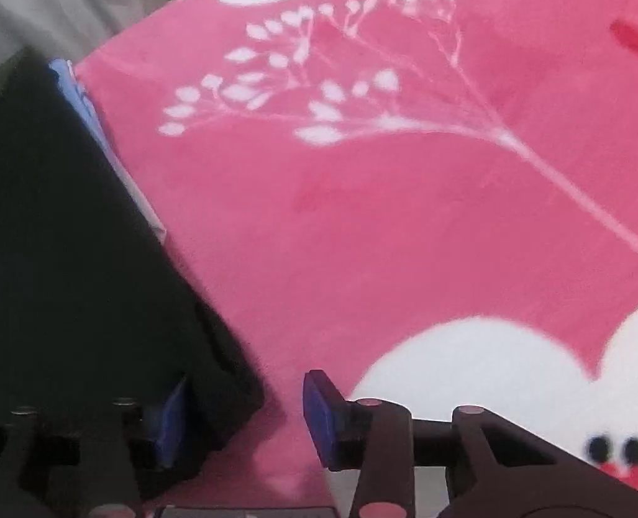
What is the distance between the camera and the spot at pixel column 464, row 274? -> 182 mm
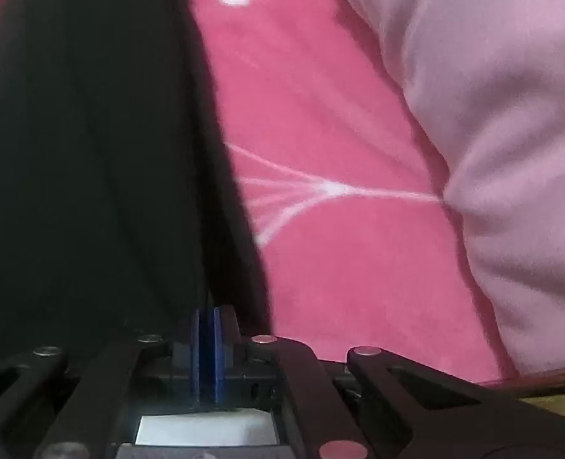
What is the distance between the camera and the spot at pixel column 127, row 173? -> 221 mm
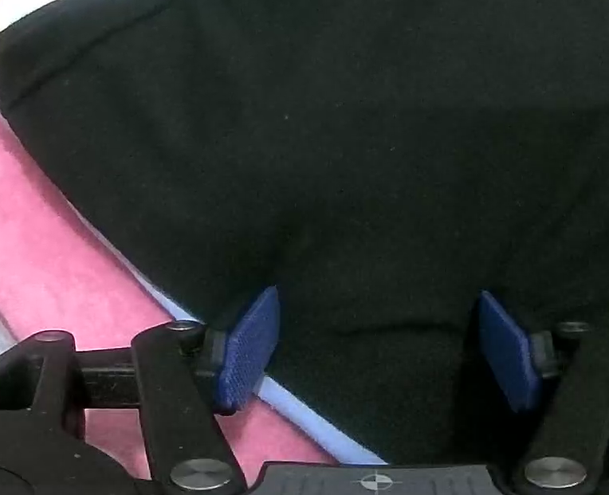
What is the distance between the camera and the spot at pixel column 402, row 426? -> 133 mm
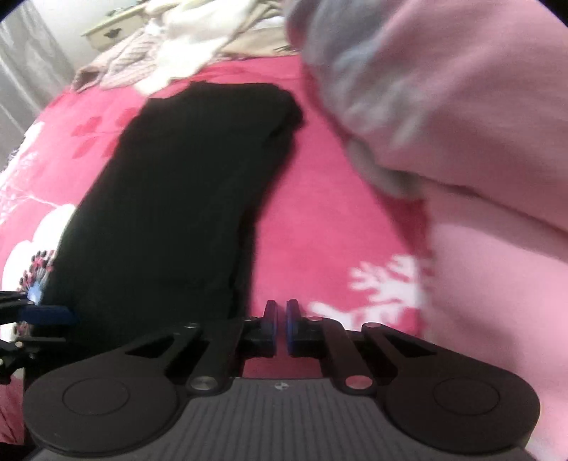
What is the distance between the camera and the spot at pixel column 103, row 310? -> 173 mm
